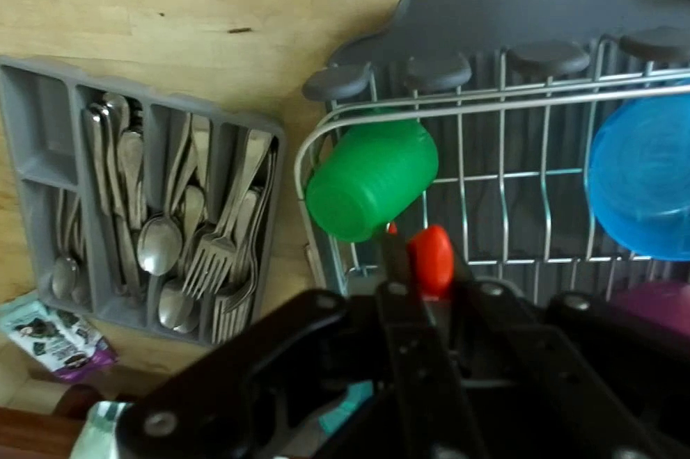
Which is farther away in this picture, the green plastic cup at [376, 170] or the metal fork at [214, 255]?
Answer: I'd go with the metal fork.
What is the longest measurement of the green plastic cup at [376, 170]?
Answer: 10 cm or so.
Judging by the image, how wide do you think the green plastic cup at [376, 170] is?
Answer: Something like 7 cm.
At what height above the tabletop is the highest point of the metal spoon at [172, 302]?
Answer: Its top is 4 cm up.
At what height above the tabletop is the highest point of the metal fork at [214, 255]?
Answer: Its top is 4 cm up.
